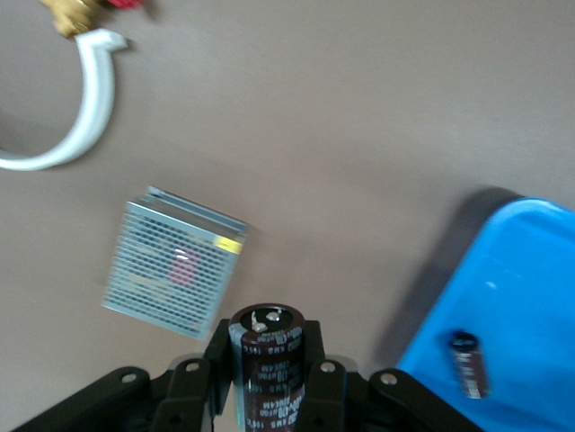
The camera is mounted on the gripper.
<question>In this image, is the dark electrolytic capacitor at x=465, y=350 narrower than 1 centimeter?</question>
<answer>Nope.</answer>
<question>length the dark electrolytic capacitor at x=465, y=350 please
Reply in plain English.</question>
<answer>Tip to tip, the dark electrolytic capacitor at x=465, y=350 measures about 6.8 centimeters.</answer>
